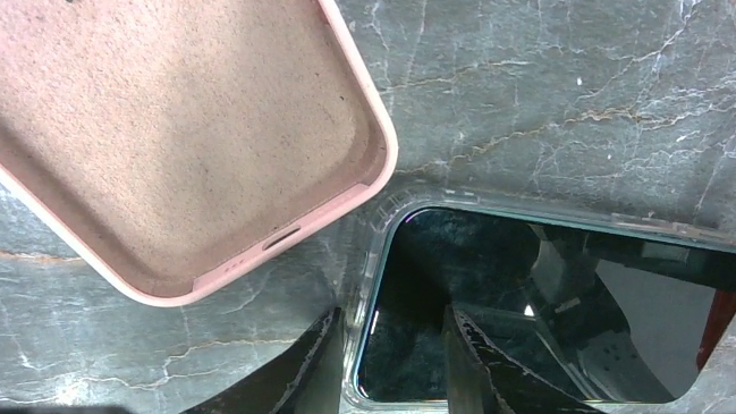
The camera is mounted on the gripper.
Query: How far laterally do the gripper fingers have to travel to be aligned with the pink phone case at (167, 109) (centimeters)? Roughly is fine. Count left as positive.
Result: 5
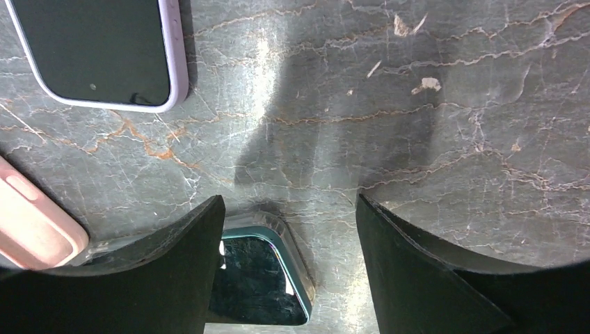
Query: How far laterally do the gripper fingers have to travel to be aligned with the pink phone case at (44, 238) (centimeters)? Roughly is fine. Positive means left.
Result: 18
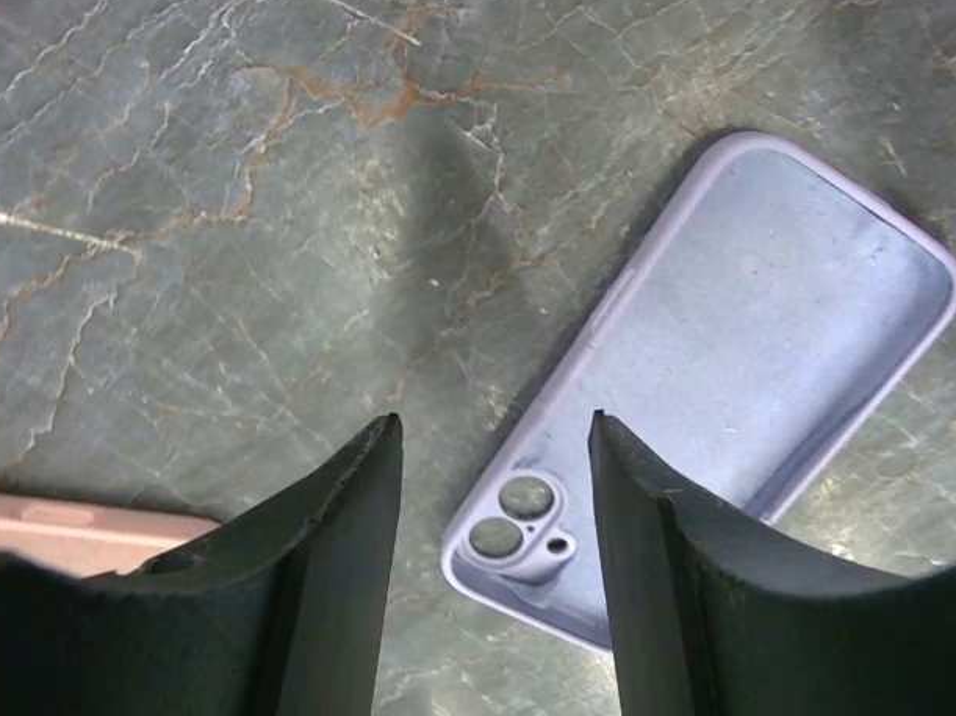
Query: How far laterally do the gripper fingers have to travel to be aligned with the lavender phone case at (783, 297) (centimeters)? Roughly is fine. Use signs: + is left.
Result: -8
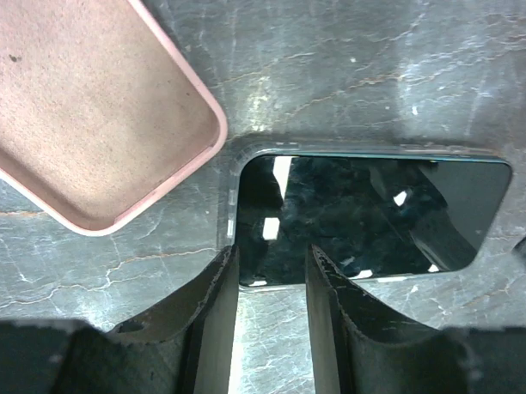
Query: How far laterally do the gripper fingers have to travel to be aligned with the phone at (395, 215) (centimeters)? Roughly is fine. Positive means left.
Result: -6
